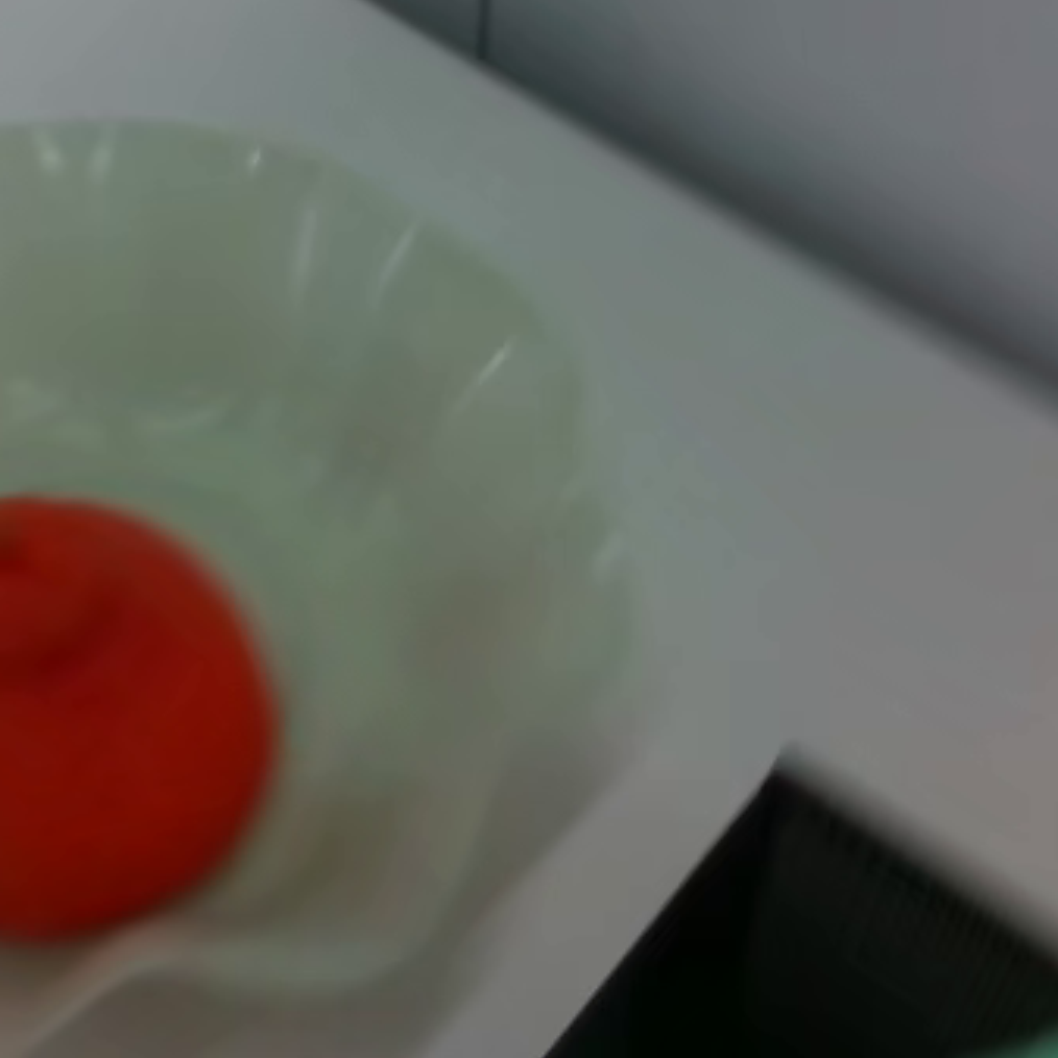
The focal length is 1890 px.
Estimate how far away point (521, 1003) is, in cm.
35.3
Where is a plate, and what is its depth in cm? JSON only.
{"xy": [370, 345], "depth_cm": 42.2}
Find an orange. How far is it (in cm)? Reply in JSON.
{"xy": [45, 721], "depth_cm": 32.8}
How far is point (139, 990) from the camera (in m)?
0.355
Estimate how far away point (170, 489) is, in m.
0.426
